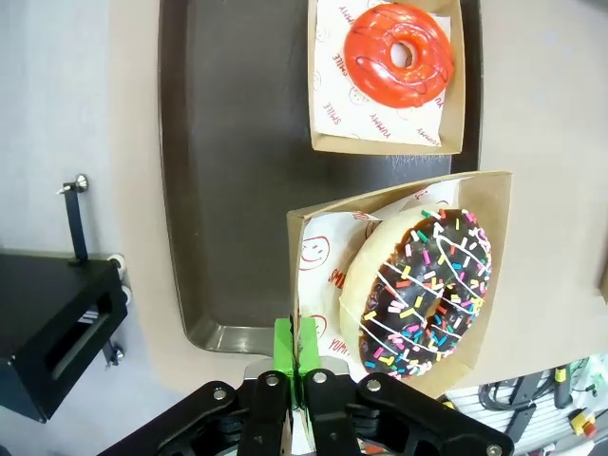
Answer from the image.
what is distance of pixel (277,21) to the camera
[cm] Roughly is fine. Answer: 27 cm
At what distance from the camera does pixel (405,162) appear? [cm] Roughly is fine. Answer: 31 cm
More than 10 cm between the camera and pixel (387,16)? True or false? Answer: true
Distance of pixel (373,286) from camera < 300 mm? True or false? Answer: true
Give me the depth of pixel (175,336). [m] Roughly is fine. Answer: 0.37 m
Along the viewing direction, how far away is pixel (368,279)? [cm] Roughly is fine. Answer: 15 cm
